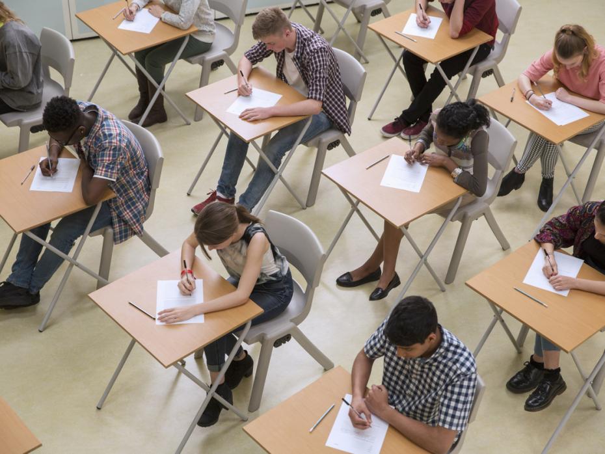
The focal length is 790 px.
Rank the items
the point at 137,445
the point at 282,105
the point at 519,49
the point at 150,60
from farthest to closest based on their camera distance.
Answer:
the point at 519,49 > the point at 150,60 > the point at 282,105 > the point at 137,445

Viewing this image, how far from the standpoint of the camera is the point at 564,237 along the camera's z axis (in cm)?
371

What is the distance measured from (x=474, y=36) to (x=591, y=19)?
2.48m

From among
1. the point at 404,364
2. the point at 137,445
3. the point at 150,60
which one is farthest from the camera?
the point at 150,60

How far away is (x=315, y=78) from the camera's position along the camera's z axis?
454cm

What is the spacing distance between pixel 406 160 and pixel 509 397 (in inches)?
52.0

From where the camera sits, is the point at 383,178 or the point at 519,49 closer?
the point at 383,178

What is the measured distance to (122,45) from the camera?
5.07 meters

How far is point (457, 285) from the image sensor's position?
4.58m

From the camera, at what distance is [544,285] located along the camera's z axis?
3.49 m

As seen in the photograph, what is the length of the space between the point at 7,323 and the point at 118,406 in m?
0.89

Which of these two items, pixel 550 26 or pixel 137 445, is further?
pixel 550 26

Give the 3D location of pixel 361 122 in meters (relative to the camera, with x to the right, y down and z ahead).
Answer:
(0.43, -0.77, 5.80)

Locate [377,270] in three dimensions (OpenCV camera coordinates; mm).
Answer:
(437, 256, 4578)

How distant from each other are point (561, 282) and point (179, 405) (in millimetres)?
1906

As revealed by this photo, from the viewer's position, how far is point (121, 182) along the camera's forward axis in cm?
409

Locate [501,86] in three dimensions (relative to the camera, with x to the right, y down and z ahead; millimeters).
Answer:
(1341, -946, 5305)

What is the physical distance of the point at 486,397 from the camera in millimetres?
3934

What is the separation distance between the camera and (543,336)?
10.8 ft

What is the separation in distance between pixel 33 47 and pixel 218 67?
181 centimetres

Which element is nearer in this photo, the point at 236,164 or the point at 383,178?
the point at 383,178

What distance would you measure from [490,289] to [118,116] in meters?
3.39

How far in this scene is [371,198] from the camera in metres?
3.98
